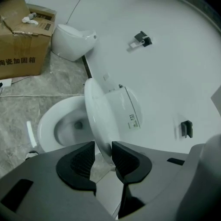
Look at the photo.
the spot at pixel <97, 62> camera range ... 96.6 cm.
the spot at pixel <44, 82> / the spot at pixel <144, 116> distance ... 121.0 cm.
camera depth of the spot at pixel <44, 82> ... 47.1 cm.
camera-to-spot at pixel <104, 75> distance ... 93.8 cm.
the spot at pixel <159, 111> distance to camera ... 64.0 cm.
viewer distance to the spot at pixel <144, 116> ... 73.2 cm.
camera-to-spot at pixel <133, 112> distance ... 51.8 cm.
